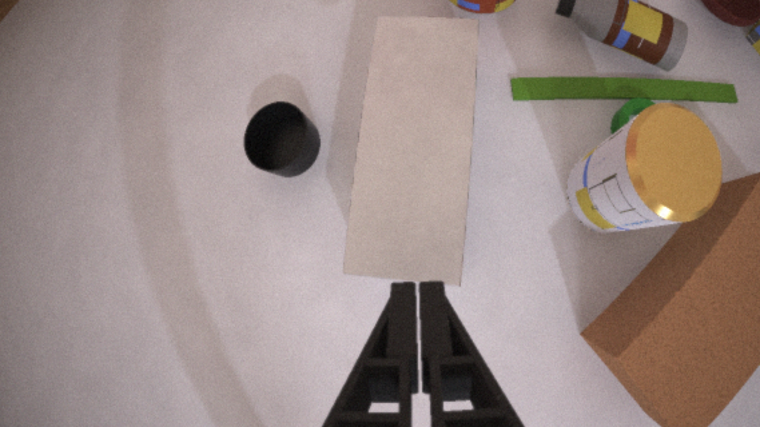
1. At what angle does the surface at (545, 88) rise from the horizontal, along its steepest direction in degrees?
Roughly 0°
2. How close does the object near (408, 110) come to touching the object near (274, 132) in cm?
Roughly 5.1 cm
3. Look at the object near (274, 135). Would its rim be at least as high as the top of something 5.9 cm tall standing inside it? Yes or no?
No
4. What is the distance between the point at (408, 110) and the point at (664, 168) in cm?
Roughly 15.9 cm
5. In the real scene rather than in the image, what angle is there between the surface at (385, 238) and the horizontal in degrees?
Roughly 0°
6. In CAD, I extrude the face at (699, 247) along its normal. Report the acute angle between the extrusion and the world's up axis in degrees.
Roughly 90°
